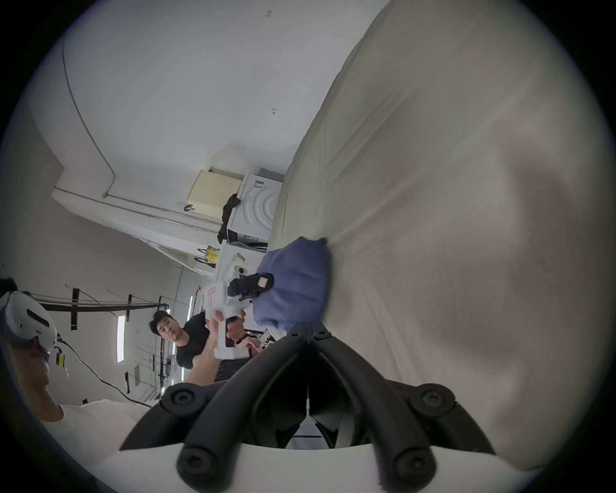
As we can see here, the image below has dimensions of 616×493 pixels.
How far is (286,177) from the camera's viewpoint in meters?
1.250

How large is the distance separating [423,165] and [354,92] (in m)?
0.372

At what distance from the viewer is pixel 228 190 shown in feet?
5.105

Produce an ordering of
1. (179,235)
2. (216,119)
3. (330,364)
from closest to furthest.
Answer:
1. (330,364)
2. (216,119)
3. (179,235)

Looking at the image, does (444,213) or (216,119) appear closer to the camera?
(444,213)

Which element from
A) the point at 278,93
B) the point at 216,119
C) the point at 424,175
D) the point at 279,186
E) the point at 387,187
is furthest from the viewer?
the point at 279,186

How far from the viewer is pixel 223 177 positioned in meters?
1.562

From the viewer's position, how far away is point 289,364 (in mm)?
70

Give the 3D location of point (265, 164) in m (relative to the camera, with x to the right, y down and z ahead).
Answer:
(-0.388, -0.739, 1.508)

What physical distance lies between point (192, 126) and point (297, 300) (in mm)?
1620

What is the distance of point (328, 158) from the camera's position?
415 millimetres

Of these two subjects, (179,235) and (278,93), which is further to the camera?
(179,235)

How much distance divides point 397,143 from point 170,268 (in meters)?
4.467

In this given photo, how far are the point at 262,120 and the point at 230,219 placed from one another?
763 millimetres

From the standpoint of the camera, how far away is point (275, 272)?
33.4cm

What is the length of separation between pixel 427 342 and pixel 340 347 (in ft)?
0.244

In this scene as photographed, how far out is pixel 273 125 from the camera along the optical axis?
3.575ft

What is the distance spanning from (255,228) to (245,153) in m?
0.689

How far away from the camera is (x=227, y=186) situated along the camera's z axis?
1562 mm

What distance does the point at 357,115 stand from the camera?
0.289m

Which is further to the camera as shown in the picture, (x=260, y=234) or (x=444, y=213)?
(x=260, y=234)

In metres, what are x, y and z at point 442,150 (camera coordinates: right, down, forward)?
(0.112, -0.080, 0.111)

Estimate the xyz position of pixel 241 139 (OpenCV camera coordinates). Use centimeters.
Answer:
(-53.4, -86.0, 124.0)
